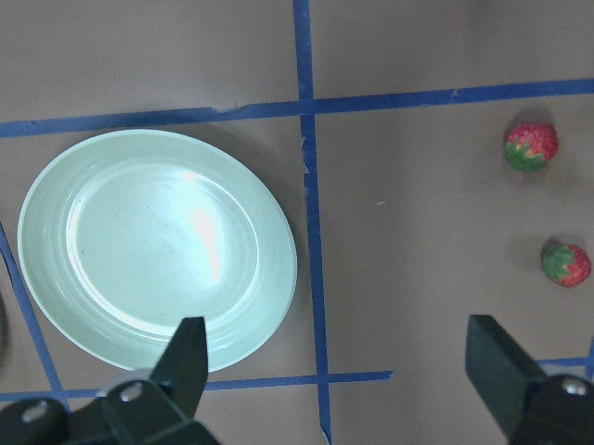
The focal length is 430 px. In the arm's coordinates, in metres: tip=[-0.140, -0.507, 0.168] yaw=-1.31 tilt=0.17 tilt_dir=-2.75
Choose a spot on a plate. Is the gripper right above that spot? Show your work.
Plate: at (149, 231)
Where the gripper would land: (319, 190)
Error right in the picture: about -0.125 m
Error up in the picture: about -0.028 m
Picture right, in the arm's axes = (cos(yaw), sin(yaw)) = (cos(-1.31), sin(-1.31)) = (0.258, -0.966)
Picture up, in the arm's axes = (-sin(yaw), cos(yaw)) = (0.966, 0.258)
Move = error right * picture right + error up * picture up = -0.125 * (0.258, -0.966) + (-0.028) * (0.966, 0.258) = (-0.059, 0.114) m
New position = tip + move = (-0.140, -0.507) + (-0.059, 0.114) = (-0.199, -0.393) m
Length of the move = sqrt((-0.059)^2 + 0.114^2) = 0.128 m
Lined up (within 0.02 m)? 0.128 >= 0.02, so no
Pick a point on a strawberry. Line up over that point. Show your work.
Strawberry: at (531, 144)
Where the gripper would land: (319, 190)
Error right in the picture: about 0.136 m
Error up in the picture: about 0.036 m
Picture right, in the arm's axes = (cos(yaw), sin(yaw)) = (cos(-1.31), sin(-1.31)) = (0.258, -0.966)
Picture up, in the arm's axes = (-sin(yaw), cos(yaw)) = (0.966, 0.258)
Move = error right * picture right + error up * picture up = 0.136 * (0.258, -0.966) + 0.036 * (0.966, 0.258) = (0.070, -0.122) m
New position = tip + move = (-0.140, -0.507) + (0.070, -0.122) = (-0.070, -0.629) m
Length of the move = sqrt(0.070^2 + (-0.122)^2) = 0.141 m
Already lined up (within 0.02 m)? 0.141 >= 0.02, so no
